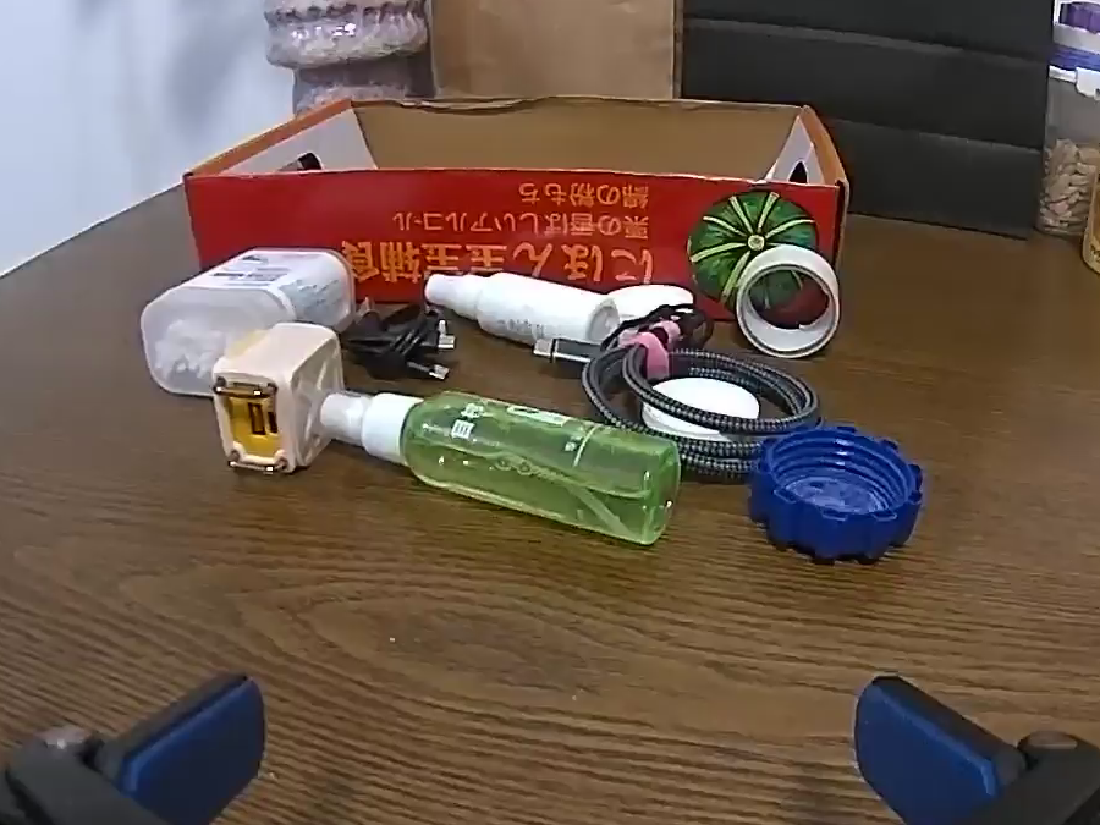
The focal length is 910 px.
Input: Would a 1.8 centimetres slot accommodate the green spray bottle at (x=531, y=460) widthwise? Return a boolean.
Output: False
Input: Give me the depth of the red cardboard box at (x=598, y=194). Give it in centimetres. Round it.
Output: 40 centimetres
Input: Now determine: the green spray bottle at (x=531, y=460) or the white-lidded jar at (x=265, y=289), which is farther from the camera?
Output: The white-lidded jar
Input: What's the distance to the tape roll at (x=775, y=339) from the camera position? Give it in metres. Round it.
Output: 0.39 metres
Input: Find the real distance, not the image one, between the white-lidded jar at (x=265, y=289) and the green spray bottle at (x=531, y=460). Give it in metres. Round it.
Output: 0.15 metres
